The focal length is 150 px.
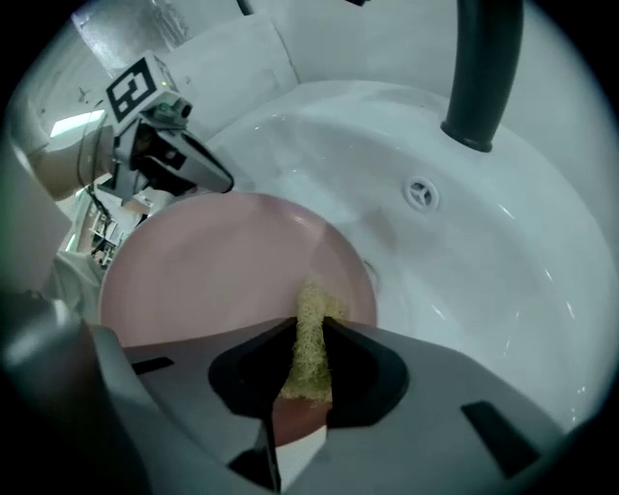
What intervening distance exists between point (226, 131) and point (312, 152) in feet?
0.658

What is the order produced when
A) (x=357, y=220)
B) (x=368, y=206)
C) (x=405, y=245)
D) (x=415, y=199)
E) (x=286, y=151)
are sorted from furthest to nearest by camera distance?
(x=286, y=151) > (x=357, y=220) > (x=368, y=206) > (x=405, y=245) > (x=415, y=199)

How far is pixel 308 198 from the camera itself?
8.64 inches

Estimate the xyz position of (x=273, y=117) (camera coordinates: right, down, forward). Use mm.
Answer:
(-63, -212, 188)

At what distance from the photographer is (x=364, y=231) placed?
17.2cm

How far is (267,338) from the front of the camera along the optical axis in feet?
0.236

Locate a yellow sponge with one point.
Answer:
(309, 337)

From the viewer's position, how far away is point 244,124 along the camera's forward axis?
209 mm

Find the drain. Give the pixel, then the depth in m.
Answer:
(420, 193), 0.091 m

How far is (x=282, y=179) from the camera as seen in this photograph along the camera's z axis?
249mm

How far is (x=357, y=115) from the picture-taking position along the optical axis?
118 mm

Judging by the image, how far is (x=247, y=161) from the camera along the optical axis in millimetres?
227

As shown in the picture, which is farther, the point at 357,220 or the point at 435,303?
the point at 357,220

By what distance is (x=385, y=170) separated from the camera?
109 millimetres

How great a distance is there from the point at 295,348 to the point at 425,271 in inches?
5.10

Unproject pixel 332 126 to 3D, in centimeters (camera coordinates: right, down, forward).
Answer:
(2.3, -13.4, 13.4)

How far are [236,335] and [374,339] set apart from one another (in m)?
0.077

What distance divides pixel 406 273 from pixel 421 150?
115 mm

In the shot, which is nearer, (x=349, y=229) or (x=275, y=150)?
(x=349, y=229)

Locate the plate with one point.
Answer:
(212, 271)
